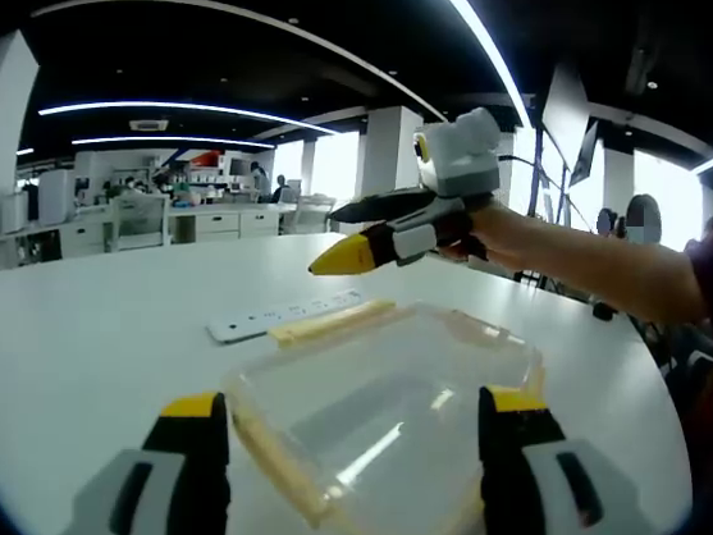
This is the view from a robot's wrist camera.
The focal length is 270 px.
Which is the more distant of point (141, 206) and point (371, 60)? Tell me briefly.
Point (371, 60) is the more distant one.
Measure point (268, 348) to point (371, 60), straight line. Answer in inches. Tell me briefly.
Roughly 151.2 inches in a straight line.
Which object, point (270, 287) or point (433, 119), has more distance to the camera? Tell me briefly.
The more distant is point (433, 119).
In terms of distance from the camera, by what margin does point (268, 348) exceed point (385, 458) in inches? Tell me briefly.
Roughly 5.0 inches.
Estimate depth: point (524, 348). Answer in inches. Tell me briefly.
About 7.2 inches.
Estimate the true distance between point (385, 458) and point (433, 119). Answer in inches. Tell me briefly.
About 228.6 inches apart.
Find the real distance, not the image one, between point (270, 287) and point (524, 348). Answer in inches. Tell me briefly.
That's roughly 16.3 inches.
